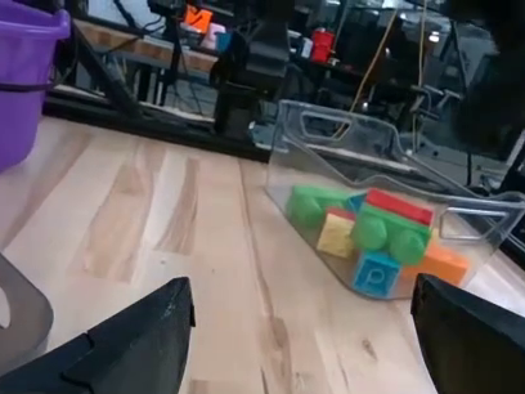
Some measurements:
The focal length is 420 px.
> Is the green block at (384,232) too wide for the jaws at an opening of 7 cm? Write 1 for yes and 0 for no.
0
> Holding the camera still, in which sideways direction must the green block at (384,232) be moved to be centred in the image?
left
